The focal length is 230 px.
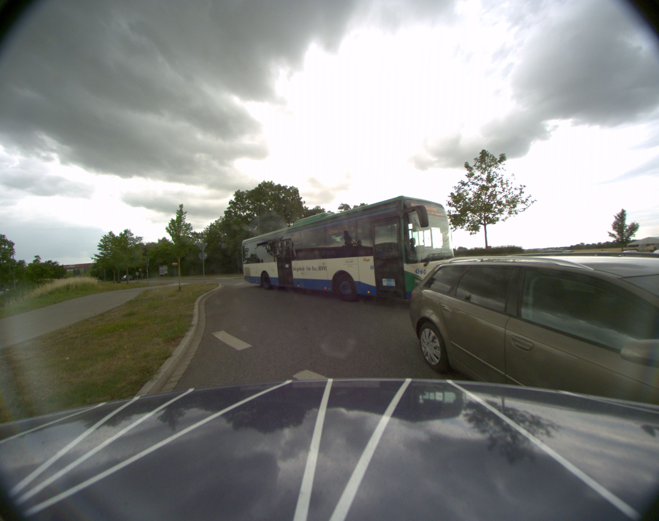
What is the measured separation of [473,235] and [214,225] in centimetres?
5996

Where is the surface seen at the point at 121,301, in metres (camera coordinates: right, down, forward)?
(-10.65, 1.93, 11.76)

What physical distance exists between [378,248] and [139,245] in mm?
30859

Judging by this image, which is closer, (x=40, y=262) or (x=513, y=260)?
(x=513, y=260)

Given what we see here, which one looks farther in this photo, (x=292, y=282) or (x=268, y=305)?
(x=292, y=282)

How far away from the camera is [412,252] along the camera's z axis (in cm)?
661

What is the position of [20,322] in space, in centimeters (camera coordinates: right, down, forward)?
(-1044, 200, 779)

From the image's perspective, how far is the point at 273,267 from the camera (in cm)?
1134

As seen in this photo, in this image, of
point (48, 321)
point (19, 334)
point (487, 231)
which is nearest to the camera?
point (19, 334)

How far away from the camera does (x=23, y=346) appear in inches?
198

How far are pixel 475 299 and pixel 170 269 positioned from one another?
234ft

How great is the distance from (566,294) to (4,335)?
1133 centimetres

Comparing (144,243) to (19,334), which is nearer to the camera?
(19,334)

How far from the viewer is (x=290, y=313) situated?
718 cm

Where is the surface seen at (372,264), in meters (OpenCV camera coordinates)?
(1.15, 0.04, 6.47)

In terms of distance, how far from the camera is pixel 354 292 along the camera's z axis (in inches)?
283

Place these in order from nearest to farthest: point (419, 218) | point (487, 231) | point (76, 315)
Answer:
point (419, 218) → point (76, 315) → point (487, 231)

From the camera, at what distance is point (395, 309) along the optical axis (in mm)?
6855

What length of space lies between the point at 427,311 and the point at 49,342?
8.03 meters

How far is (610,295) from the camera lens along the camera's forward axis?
1.46 metres

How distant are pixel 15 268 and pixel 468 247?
38596 millimetres

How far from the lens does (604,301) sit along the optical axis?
1449mm

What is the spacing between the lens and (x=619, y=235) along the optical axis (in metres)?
24.9
